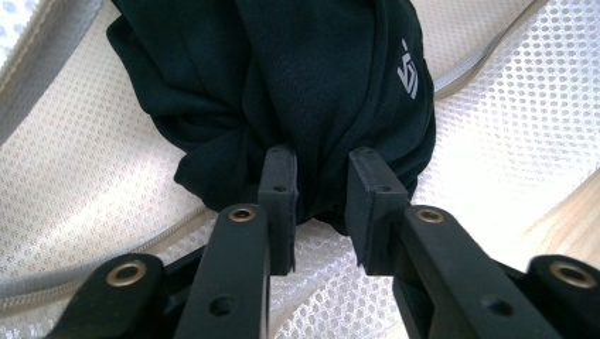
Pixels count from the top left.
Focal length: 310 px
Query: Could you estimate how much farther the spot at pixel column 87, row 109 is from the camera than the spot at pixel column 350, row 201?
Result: 5.3cm.
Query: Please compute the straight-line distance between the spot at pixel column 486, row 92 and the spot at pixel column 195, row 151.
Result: 14.3cm.
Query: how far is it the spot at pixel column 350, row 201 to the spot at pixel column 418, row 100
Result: 4.7cm.
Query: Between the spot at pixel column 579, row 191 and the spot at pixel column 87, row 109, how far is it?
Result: 24.4cm.
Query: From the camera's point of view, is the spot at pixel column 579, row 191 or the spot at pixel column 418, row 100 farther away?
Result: The spot at pixel column 579, row 191.
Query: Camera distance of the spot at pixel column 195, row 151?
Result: 10.3cm.
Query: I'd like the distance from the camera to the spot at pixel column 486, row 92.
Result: 15.5cm.
